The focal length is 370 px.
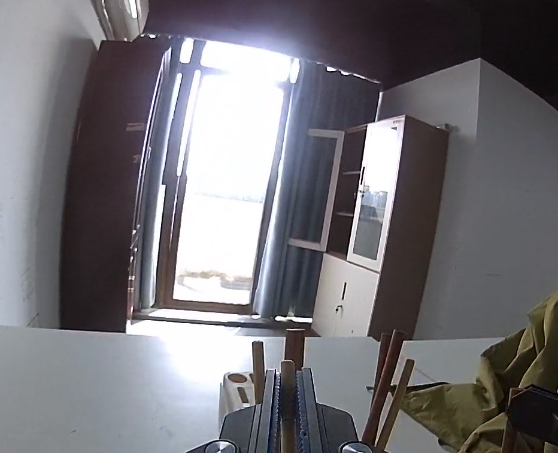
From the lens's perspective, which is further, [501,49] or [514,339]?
[501,49]

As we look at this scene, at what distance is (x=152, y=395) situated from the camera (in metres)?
0.528

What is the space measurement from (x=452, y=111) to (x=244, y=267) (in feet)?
7.500

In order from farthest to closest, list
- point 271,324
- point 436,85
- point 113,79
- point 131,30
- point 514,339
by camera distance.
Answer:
point 271,324 > point 436,85 > point 131,30 > point 113,79 > point 514,339

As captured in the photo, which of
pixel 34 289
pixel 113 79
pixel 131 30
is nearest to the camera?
pixel 34 289

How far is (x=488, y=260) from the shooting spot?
2278 millimetres

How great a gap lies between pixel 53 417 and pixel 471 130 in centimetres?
262.2

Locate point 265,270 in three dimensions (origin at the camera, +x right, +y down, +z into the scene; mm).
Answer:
(-121, 398, 3305)

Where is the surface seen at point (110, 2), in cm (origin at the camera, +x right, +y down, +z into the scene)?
(-94.9, -134.5, 167.7)

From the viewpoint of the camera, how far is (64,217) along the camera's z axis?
192.3 cm

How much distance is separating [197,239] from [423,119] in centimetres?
221.7

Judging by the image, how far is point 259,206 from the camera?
3.417m

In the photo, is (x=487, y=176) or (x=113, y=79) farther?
(x=487, y=176)

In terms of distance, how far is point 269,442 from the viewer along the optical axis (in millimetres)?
78

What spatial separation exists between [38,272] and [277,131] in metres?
2.402

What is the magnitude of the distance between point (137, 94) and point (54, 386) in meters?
1.863

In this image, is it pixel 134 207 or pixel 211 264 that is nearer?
pixel 134 207

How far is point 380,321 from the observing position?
2.389 m

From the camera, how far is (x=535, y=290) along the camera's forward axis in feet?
8.070

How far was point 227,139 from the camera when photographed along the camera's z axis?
10.799 feet

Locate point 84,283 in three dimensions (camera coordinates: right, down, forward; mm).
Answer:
(-1180, 301, 1995)

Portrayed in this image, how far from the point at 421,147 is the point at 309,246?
1.324 meters

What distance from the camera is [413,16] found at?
257.4 cm
